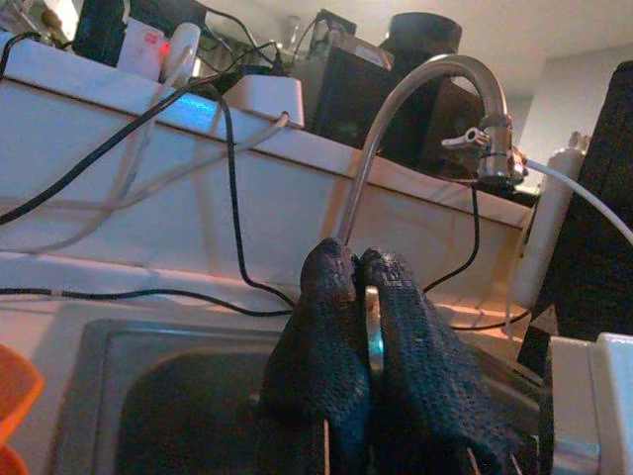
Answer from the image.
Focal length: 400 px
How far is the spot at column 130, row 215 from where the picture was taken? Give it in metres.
0.430
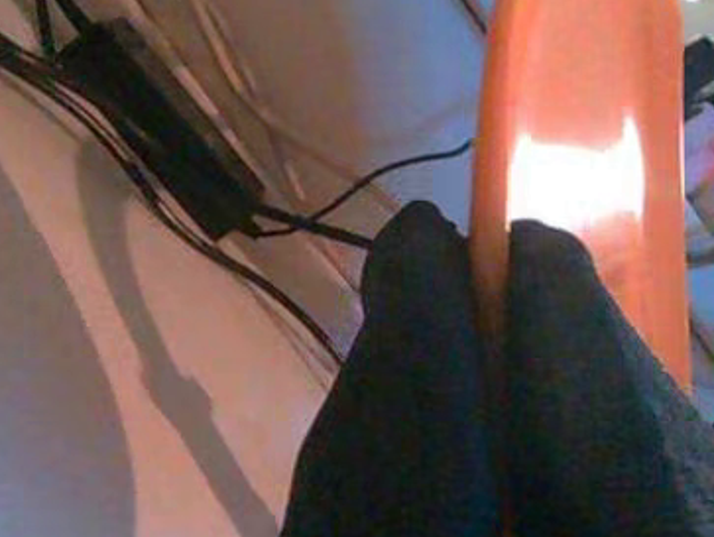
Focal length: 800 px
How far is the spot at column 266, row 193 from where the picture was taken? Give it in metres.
0.479
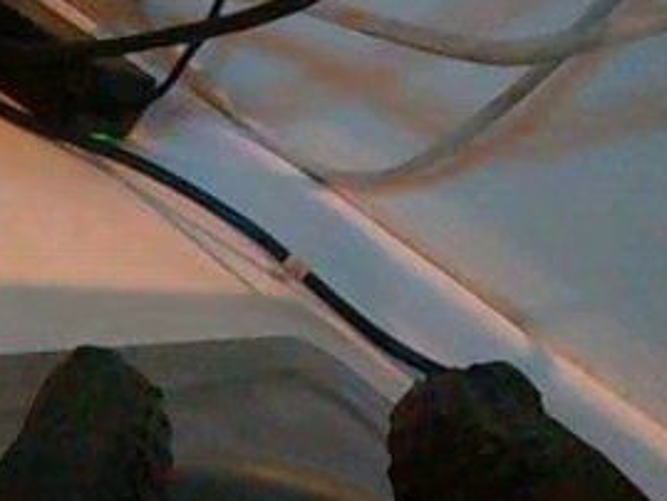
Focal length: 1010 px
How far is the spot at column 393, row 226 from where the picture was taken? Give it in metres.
0.402
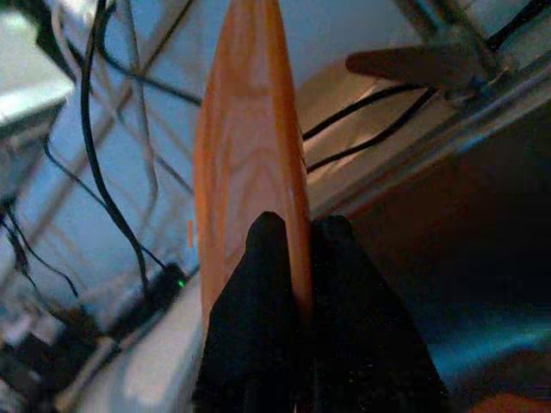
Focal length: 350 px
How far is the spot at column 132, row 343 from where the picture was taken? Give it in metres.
0.442
